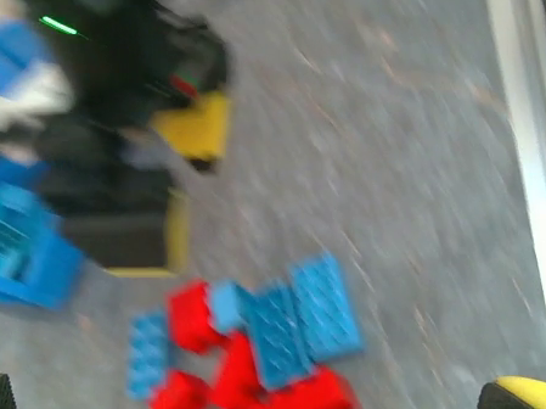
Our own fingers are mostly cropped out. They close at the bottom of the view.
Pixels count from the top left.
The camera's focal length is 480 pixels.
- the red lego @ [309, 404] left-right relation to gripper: Right.
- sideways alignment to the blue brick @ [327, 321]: Right 5 centimetres.
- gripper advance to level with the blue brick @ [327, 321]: 17 centimetres.
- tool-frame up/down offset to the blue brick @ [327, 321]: Down 12 centimetres.
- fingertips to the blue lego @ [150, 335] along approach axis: 22 centimetres.
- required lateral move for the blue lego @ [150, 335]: Left.
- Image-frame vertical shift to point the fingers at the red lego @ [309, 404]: Down.
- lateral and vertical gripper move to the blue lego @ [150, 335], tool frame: Left 7 centimetres, then down 17 centimetres.
